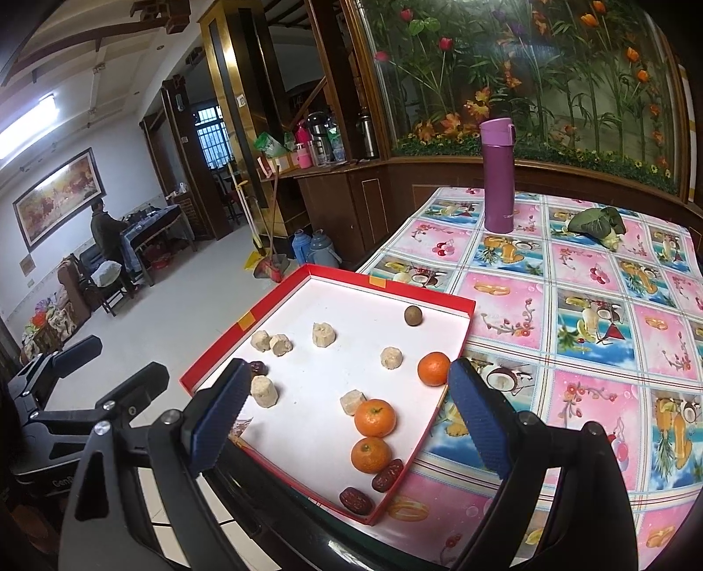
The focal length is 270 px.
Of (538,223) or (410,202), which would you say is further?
(410,202)

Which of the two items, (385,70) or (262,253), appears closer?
(385,70)

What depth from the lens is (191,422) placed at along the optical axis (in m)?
0.067

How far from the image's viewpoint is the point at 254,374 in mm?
275

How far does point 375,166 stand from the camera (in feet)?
4.757

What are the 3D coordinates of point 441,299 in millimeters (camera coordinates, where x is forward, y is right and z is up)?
(318, 114, -12)

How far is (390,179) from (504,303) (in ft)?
4.439

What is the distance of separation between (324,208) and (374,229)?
0.360 m

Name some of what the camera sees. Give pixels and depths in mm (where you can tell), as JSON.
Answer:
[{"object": "white floor", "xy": [212, 282], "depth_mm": 2368}, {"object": "flowered cloth", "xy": [571, 308], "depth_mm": 270}, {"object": "purple flask", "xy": [498, 174], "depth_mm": 401}, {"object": "green leafy vegetable", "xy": [598, 224]}]

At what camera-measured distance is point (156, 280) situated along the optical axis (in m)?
2.852

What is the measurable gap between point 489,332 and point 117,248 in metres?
3.576

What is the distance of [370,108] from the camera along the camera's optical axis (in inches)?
50.38

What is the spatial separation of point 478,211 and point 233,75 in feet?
6.937

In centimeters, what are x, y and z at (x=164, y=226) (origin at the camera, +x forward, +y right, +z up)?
(286.5, -240.4, 82.4)

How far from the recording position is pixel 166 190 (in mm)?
3649

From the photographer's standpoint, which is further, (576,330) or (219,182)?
(219,182)

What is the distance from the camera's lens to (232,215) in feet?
11.841

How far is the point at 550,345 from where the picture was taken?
9.51 inches
